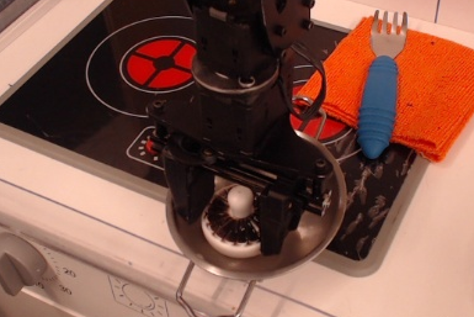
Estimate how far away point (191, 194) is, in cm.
40.1
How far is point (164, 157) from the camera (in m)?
0.383
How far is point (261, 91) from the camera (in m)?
0.333
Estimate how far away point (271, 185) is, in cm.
37.2
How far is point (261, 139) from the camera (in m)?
0.364
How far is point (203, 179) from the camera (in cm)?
41.0
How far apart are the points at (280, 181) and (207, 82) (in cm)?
6.7
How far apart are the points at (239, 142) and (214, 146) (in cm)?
1.6
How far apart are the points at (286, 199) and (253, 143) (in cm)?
3.2
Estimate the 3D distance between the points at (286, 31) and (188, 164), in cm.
9.9
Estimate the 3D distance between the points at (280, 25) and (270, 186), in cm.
9.1
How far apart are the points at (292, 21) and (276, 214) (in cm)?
9.8
